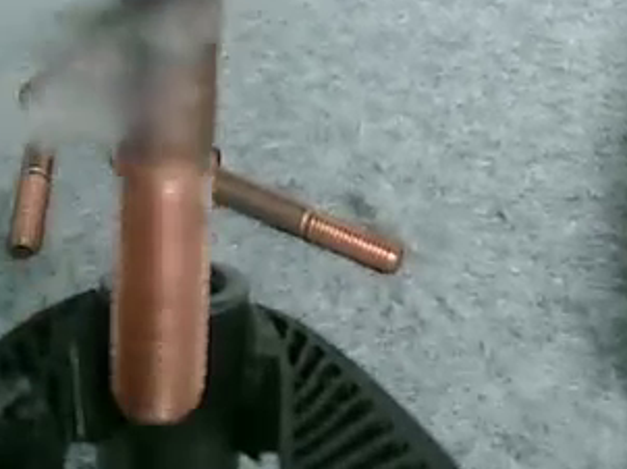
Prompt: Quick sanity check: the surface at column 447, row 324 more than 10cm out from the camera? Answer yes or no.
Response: yes

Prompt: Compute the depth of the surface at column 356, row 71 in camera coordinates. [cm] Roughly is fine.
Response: The depth is 34cm.

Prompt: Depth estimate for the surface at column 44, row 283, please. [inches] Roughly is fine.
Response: 10in from the camera.

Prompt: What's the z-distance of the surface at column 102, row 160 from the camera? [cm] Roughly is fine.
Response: Somewhere near 30cm.

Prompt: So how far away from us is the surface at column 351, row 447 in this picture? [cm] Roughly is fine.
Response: I'd estimate 10cm.

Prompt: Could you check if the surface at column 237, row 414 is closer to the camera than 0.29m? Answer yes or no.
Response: yes

